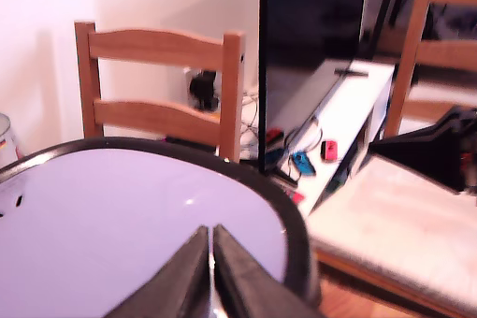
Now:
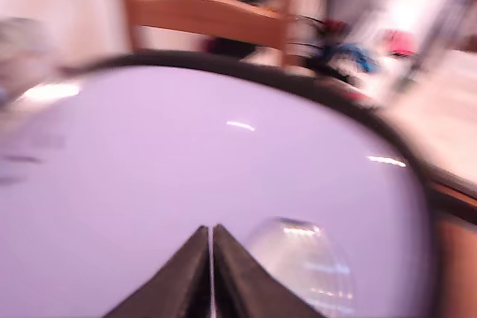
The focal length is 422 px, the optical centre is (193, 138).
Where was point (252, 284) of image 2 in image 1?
on the gripper
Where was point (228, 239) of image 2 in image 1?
on the gripper
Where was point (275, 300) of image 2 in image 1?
on the gripper
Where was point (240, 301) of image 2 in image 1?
on the gripper
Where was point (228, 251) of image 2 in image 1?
on the gripper
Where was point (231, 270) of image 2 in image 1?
on the gripper
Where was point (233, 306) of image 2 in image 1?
on the gripper
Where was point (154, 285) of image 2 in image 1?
on the gripper
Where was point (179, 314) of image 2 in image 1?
on the gripper
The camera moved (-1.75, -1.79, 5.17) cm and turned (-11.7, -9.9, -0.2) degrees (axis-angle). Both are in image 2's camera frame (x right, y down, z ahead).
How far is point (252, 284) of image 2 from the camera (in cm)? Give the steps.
Match in image 1: it moves with the camera, so can't triangulate
Estimated depth ≈ 9.2 cm
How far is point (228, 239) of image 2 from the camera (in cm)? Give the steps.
Match in image 1: it moves with the camera, so can't triangulate
Estimated depth ≈ 11.8 cm
